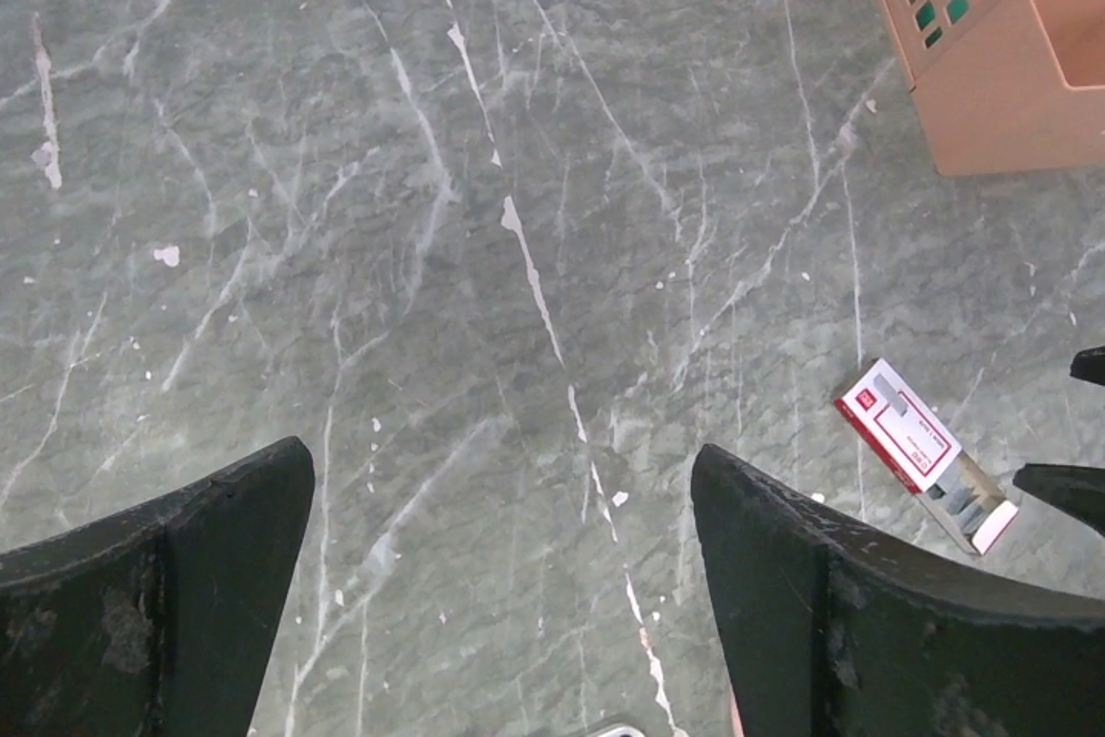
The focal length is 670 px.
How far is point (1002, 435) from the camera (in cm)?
39.1
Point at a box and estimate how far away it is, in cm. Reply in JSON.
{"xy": [887, 413], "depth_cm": 36.5}
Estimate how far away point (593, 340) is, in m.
0.36
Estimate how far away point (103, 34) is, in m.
0.35
